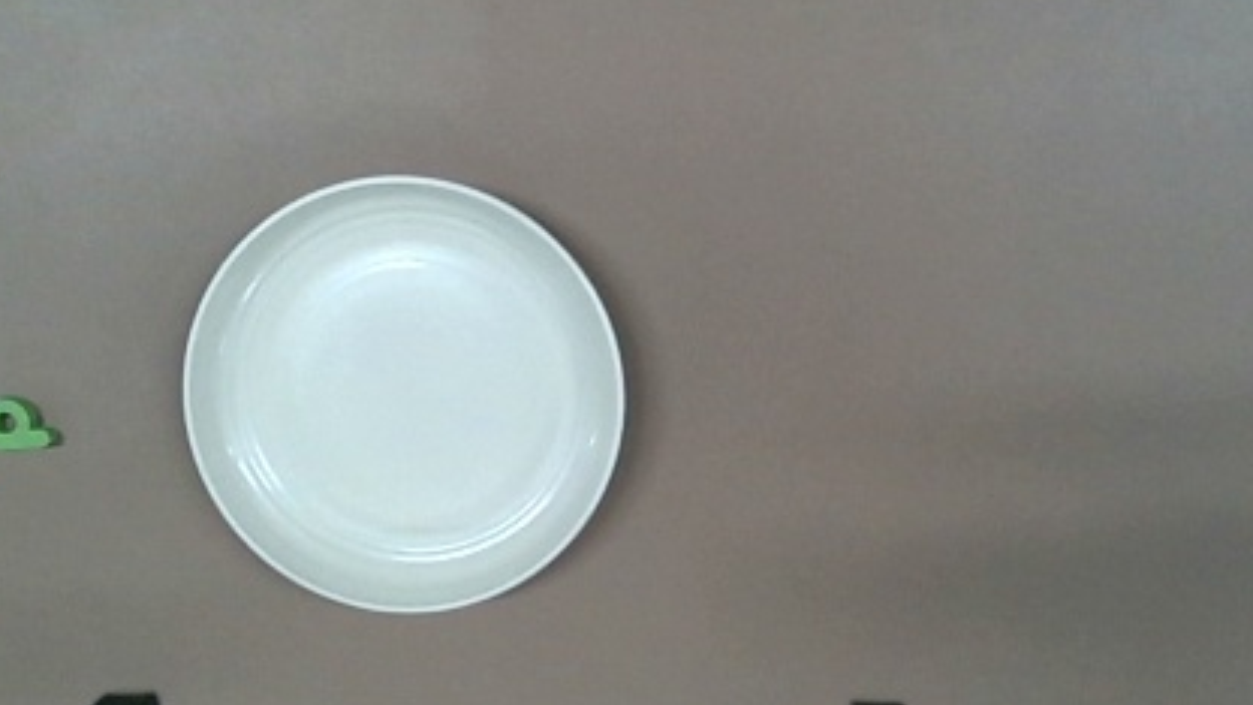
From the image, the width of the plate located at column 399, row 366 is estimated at 7.8 inches.
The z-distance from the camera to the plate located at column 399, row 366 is 21.2 inches.
